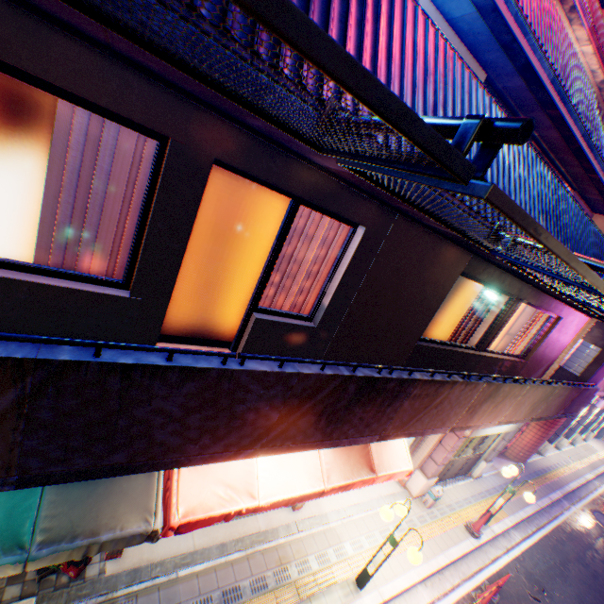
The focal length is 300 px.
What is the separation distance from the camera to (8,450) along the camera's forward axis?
204cm

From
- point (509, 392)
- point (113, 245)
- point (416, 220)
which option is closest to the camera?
point (113, 245)

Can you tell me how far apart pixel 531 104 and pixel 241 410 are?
8.10 m

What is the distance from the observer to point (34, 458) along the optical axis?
216 centimetres

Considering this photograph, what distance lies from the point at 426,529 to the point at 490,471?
6.08 metres

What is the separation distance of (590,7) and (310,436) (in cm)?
1277

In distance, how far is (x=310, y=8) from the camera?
6.50ft

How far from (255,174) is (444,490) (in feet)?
40.0

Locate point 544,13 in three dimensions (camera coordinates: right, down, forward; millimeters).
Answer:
(4305, -5128, 5371)

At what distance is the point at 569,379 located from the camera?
10.3 m

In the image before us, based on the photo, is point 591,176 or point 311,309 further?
point 591,176

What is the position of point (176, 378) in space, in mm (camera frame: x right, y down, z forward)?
(-981, 603, 2369)

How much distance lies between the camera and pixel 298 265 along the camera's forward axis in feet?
14.5

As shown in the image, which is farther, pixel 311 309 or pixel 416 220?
pixel 311 309

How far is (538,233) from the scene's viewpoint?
1.55m

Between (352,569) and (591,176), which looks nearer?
(352,569)

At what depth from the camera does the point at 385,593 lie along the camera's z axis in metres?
6.75

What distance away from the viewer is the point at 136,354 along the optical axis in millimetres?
2234

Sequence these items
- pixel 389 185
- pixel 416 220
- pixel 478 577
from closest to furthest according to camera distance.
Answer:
pixel 389 185 < pixel 416 220 < pixel 478 577

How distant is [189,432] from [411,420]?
3.40 meters

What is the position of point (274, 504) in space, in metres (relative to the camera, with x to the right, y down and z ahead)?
(-0.43, 3.15, 4.70)

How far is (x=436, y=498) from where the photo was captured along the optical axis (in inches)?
369

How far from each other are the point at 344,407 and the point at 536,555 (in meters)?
11.9
